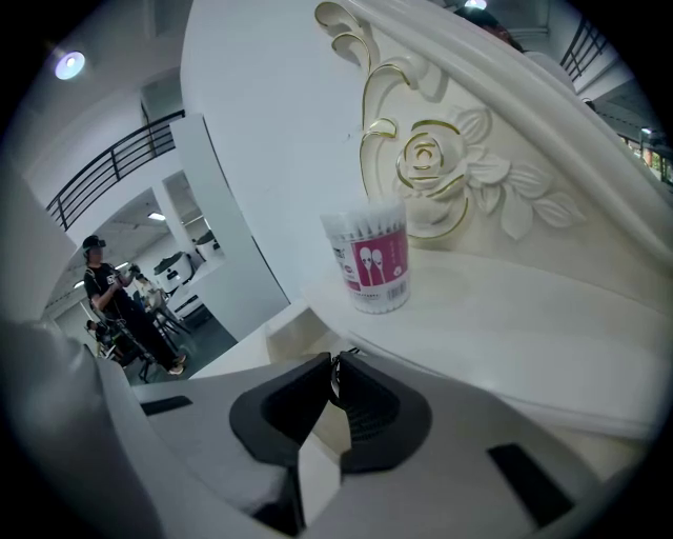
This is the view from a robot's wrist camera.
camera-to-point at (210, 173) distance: 0.81 metres
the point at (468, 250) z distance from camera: 0.13 metres
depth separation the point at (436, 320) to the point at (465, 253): 0.04 metres
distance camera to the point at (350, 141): 0.18 metres
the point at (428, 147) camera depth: 0.10 metres
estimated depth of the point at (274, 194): 0.44 metres
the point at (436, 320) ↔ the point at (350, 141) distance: 0.22 metres
